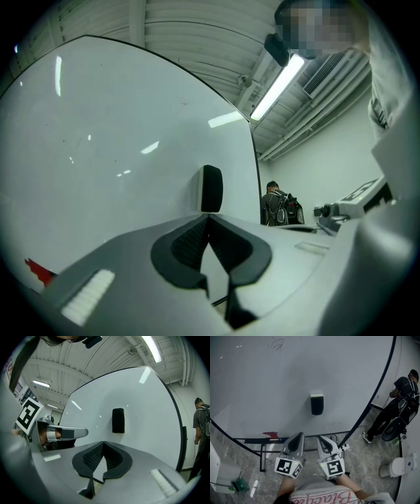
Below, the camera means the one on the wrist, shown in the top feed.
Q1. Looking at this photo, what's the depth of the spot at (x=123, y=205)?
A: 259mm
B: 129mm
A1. B

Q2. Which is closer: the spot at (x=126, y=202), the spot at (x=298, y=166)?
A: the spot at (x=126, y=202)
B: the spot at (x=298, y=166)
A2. A

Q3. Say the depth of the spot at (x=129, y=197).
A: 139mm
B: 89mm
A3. A

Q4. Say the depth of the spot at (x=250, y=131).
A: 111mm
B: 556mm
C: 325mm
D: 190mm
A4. B

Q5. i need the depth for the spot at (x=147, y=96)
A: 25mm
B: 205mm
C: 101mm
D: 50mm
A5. B

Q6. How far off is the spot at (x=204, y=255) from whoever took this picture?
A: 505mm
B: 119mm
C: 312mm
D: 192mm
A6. D

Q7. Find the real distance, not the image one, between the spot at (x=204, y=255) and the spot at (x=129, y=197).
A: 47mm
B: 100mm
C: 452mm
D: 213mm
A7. D

